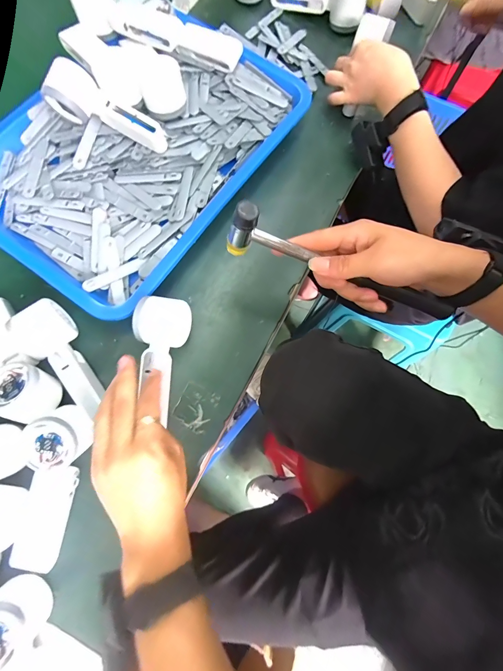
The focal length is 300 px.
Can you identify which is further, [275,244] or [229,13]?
[229,13]

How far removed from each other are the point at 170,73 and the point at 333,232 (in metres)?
0.36

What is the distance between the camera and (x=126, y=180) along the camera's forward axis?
1.453 ft

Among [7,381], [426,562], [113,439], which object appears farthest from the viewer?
[7,381]

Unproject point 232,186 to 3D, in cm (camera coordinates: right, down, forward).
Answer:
(-2.6, -21.0, 43.0)

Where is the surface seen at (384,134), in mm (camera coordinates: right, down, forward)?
(189, -286, 435)

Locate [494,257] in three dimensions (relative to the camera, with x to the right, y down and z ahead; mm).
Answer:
(233, -75, 293)

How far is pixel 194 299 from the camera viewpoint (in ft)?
1.38

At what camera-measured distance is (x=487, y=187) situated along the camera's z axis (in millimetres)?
362

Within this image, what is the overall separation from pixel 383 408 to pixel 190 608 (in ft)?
0.75

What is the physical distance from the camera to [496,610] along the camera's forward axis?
0.23 meters

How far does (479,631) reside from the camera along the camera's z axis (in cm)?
22.6

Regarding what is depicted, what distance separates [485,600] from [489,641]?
28mm

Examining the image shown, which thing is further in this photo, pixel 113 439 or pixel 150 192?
pixel 150 192

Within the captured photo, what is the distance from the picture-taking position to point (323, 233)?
302 millimetres

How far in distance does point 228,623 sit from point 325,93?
0.86 metres

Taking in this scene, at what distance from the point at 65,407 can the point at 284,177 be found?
0.43 m

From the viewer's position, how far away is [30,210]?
0.43 meters

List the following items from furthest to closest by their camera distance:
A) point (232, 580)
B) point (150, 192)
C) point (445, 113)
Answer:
point (445, 113)
point (232, 580)
point (150, 192)

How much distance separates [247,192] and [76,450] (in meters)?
0.39

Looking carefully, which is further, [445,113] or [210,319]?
[445,113]

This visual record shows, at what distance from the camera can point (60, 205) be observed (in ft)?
1.40

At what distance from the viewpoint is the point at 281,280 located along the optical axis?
0.43m
